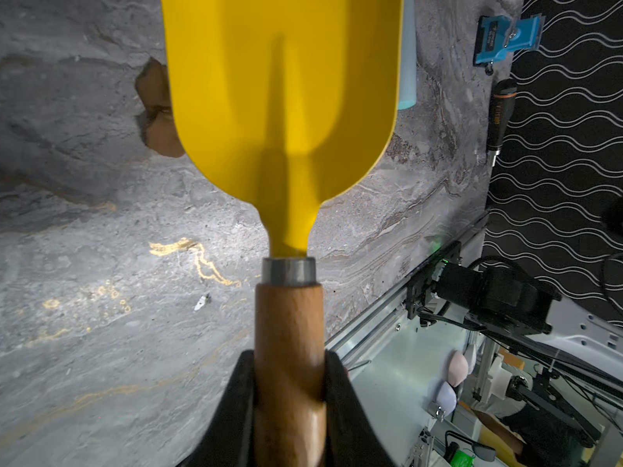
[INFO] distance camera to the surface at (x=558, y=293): 39 cm.
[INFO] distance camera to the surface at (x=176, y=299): 17 cm.
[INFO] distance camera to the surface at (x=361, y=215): 30 cm.
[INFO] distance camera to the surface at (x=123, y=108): 13 cm.
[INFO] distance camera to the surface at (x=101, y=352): 15 cm.
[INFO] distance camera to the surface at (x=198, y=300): 18 cm.
